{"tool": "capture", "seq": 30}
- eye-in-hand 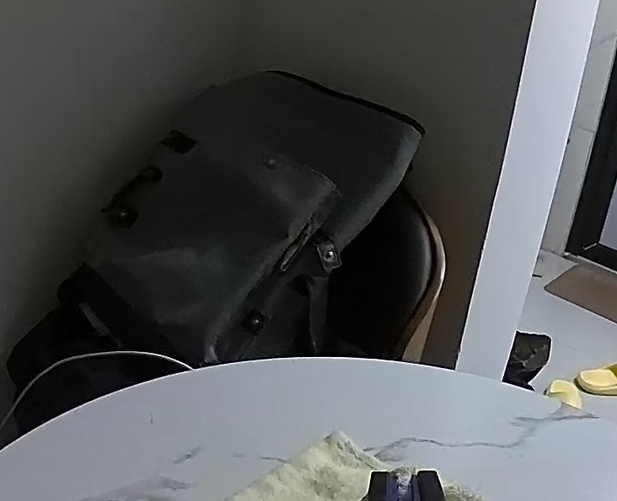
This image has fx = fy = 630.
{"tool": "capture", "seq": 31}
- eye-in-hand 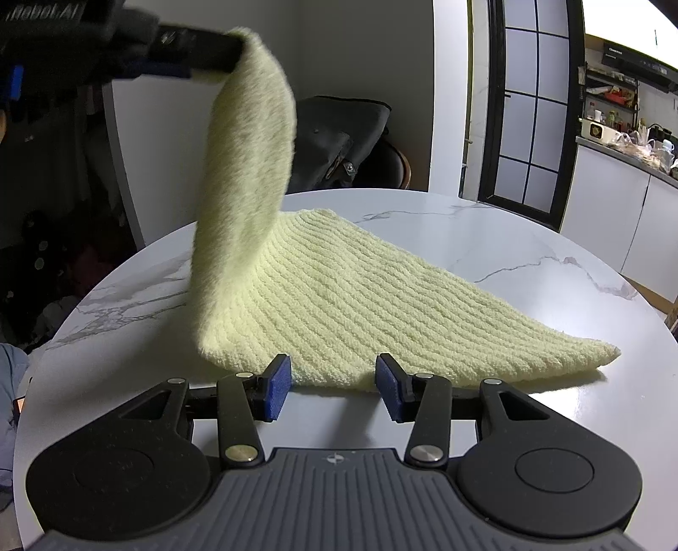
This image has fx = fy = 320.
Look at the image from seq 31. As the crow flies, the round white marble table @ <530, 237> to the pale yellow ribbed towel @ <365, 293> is 0.247 m.
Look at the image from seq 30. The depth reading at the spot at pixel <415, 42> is 0.813 m.
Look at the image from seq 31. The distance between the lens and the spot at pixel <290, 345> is 0.170 m.
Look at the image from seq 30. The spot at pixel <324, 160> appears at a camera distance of 0.778 m.
